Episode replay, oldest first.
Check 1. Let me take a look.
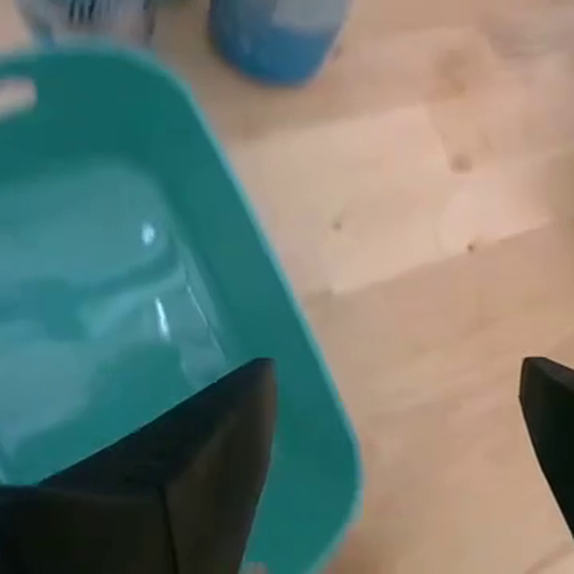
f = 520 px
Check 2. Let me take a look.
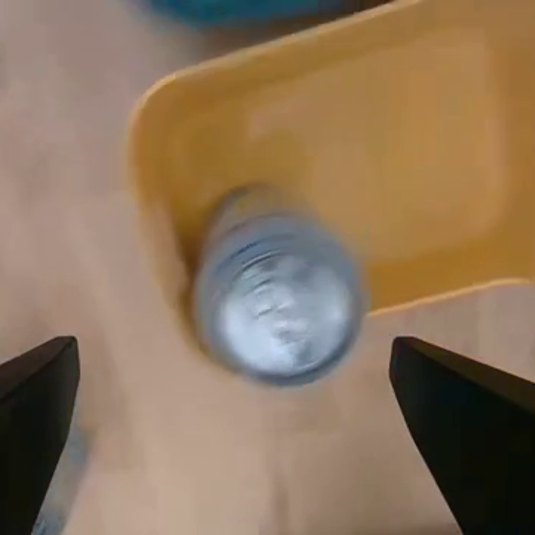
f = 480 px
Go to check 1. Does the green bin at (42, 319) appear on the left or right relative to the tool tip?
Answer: Left.
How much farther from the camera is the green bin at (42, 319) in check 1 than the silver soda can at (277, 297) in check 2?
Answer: 60 millimeters.
